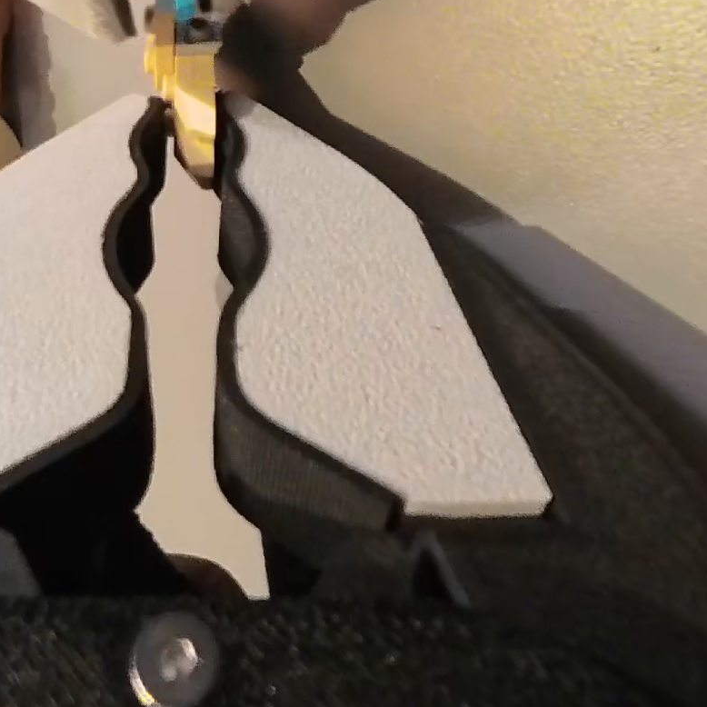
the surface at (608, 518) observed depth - 7.4 centimetres
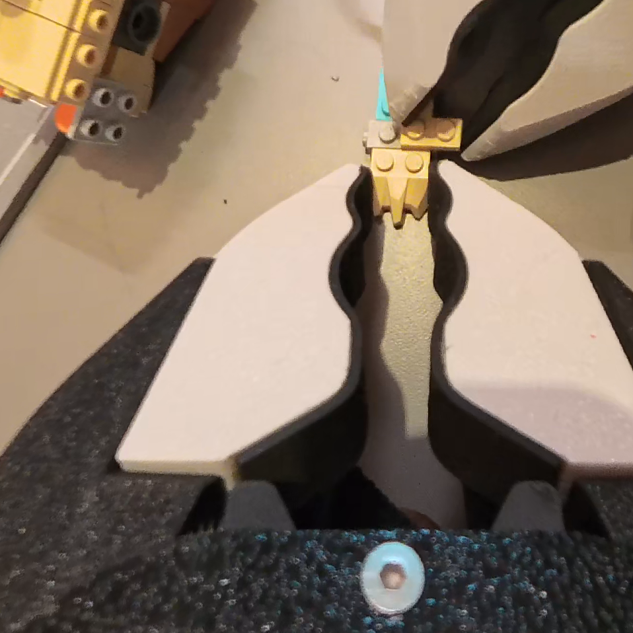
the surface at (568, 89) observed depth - 10.4 centimetres
